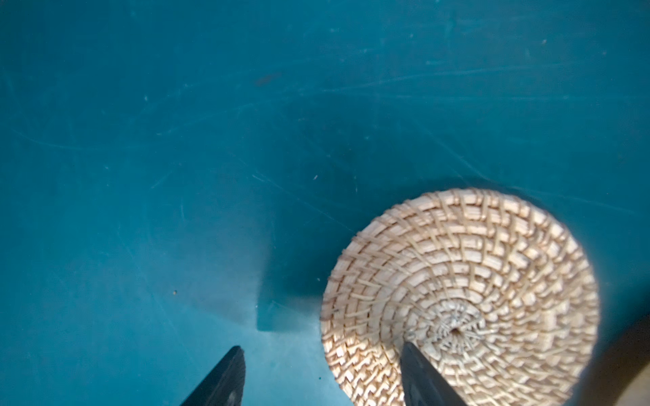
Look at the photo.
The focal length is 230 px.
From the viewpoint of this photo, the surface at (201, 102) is 90 millimetres away.
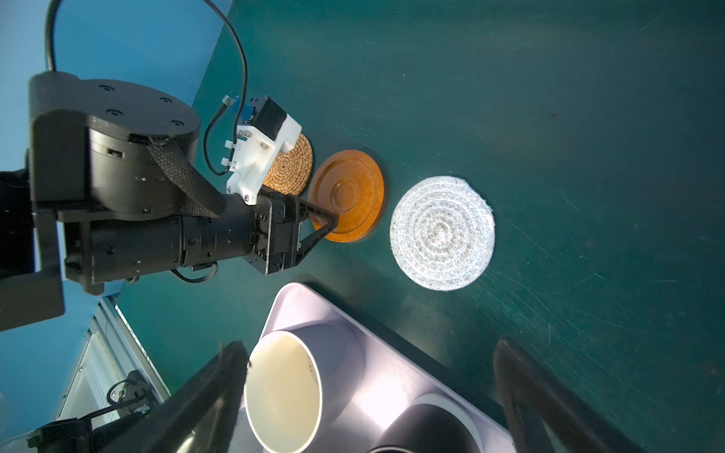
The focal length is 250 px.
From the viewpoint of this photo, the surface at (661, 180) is 197 millimetres away.
